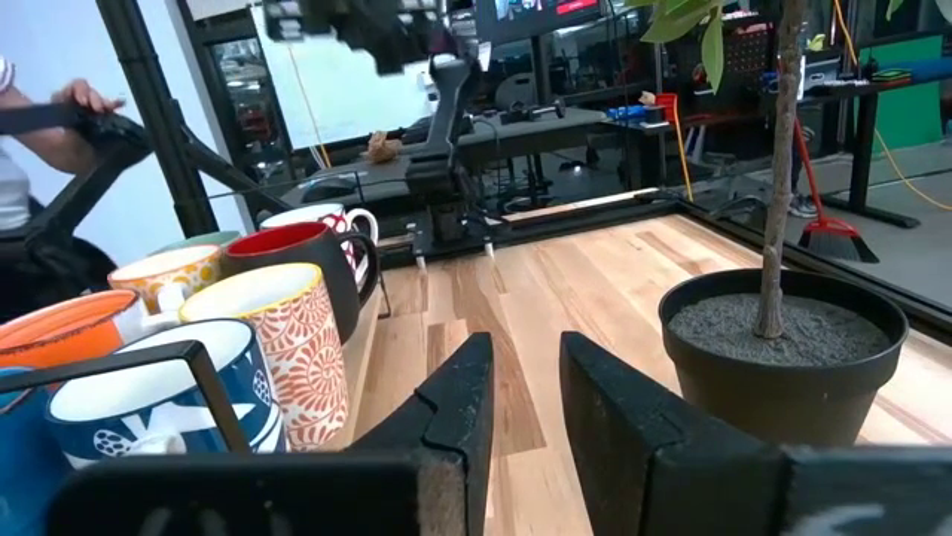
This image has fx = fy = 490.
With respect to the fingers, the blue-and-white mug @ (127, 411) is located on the left.
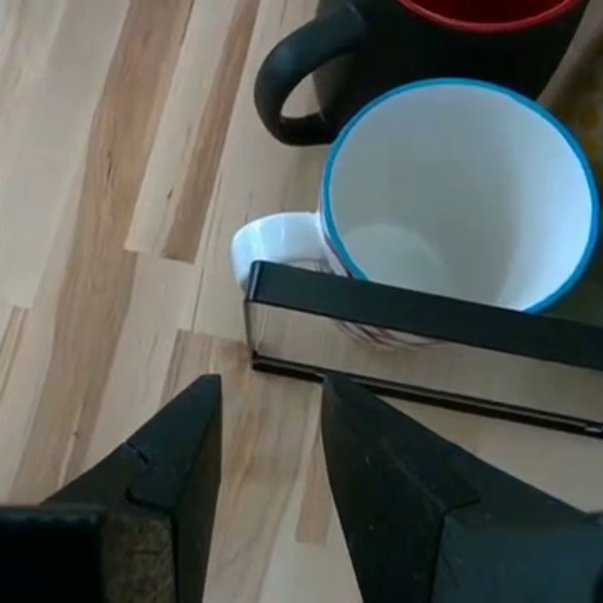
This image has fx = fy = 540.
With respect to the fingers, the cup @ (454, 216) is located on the right.
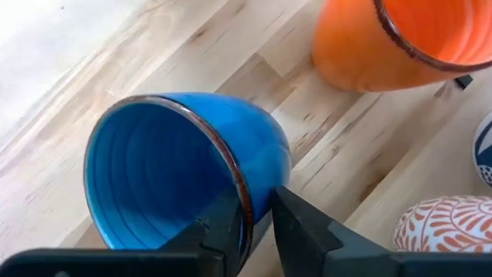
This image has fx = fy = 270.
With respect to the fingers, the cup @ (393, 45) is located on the right.
